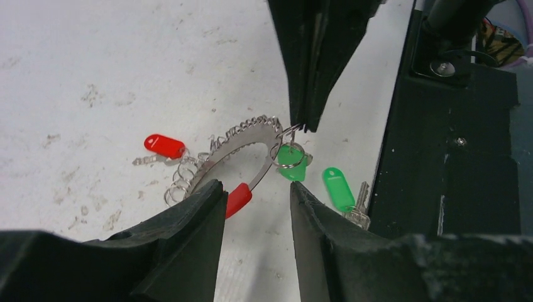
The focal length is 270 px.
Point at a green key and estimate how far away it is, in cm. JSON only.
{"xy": [339, 191], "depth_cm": 26.9}
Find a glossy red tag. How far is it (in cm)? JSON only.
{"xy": [159, 144], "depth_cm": 29.6}
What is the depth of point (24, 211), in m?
0.267
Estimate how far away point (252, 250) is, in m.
0.247
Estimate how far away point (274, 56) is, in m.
0.366
